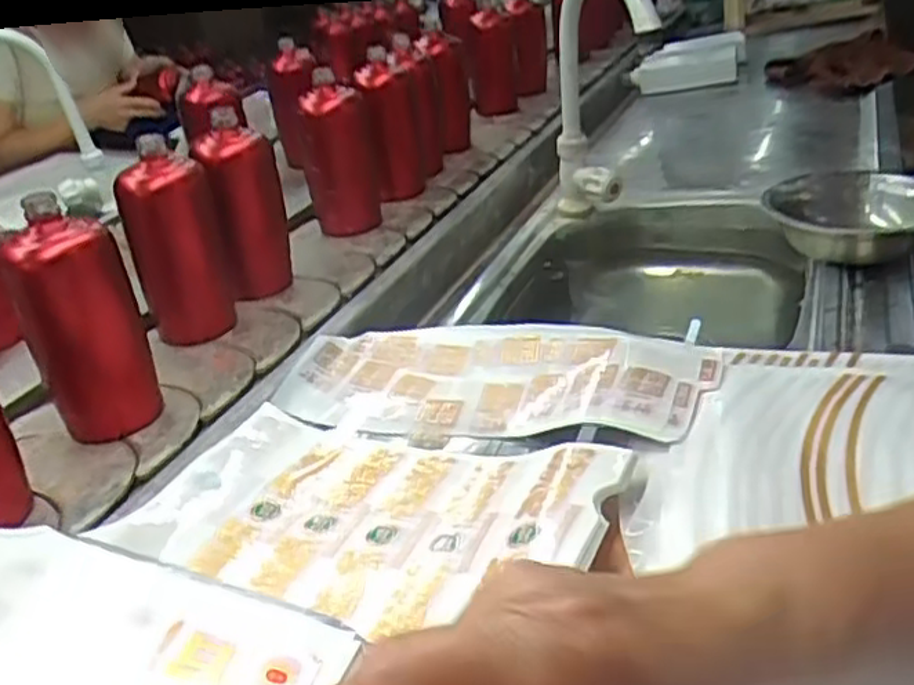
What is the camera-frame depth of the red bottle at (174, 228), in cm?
83.3
